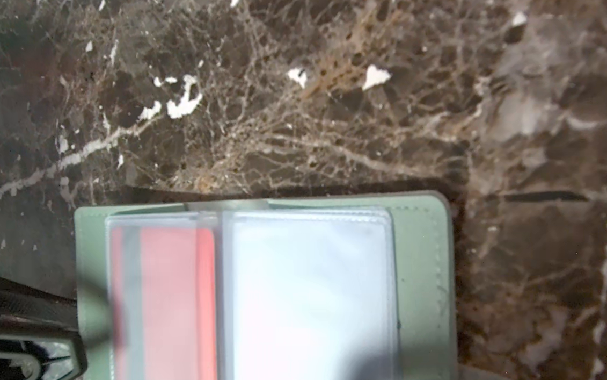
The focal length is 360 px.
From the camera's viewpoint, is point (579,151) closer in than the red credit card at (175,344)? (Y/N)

Y.

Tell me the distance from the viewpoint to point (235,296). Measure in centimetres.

12.1 centimetres.

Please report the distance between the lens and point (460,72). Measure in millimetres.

90 millimetres.

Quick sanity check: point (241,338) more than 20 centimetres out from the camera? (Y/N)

N.

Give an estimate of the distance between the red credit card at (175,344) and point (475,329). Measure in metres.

0.105 metres.

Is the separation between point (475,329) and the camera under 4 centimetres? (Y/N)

N.

